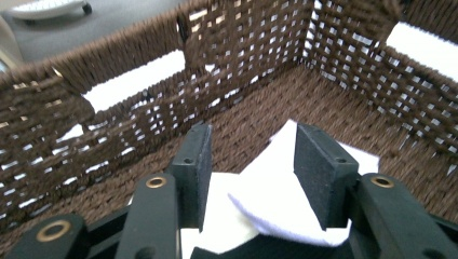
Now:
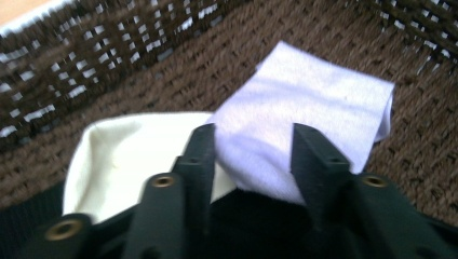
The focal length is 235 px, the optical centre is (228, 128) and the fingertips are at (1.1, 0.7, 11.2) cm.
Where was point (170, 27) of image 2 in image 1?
[203, 105]
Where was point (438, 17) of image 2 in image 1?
[409, 107]
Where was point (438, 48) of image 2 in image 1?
[413, 129]
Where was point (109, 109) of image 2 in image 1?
[151, 166]
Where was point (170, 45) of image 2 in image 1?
[201, 118]
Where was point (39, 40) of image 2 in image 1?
[116, 115]
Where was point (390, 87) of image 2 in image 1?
[376, 160]
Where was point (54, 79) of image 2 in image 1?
[117, 142]
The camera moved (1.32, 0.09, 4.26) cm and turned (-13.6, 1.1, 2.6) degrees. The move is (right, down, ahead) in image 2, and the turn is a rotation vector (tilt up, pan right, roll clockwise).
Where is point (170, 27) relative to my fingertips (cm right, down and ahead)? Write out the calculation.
Same point in image 1: (203, 105)
Lens distortion: small
Without the rotation = (203, 105) rotated by (13.6, -1.1, -2.6) degrees = (195, 47)
Disparity in x = 195 - 170 = 25 px
Pixels from centre = 195 - 228 = -33 px
Depth = (focal length * move right - pixels from centre * move ahead) / disparity = (235 * 1.32 - (-33) * 4.26) / 25 = (310.2 - (-140.58)) / 25 = 450.78 / 25 = 18.0 cm
Right of the camera ~ -4.5 cm
Down from the camera ~ -7.9 cm
From the fingertips = (right, down, depth) - fingertips = (-4.5, -7.9, 18.0) - (1.1, 0.7, 11.2) = (-5.6, -8.6, 6.8) cm
Would the fingertips close on that exact spot? no
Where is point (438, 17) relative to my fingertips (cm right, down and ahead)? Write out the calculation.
Same point in image 1: (409, 107)
Lens distortion: small
Without the rotation = (409, 107) rotated by (13.6, -1.1, -2.6) degrees = (409, 41)
Disparity in x = 409 - 438 = -29 px
Pixels from centre = 409 - 228 = 181 px
Depth = (focal length * move right - pixels from centre * move ahead) / disparity = (235 * 1.32 - 181 * 4.26) / (-29) = (310.2 - 771.06) / (-29) = -460.86 / (-29) = 15.9 cm
Right of the camera = (x - centre x) * depth / focal length = (438 - 228) * 15.9 / 235 = 14.2 cm
Down from the camera = (y - centre y) * depth / focal length = (17 - 128) * 15.9 / 235 = -7.5 cm
From the fingertips = (right, down, depth) - fingertips = (14.2, -7.5, 15.9) - (1.1, 0.7, 11.2) = (13.1, -8.2, 4.7) cm
Would the fingertips close on that exact spot? no
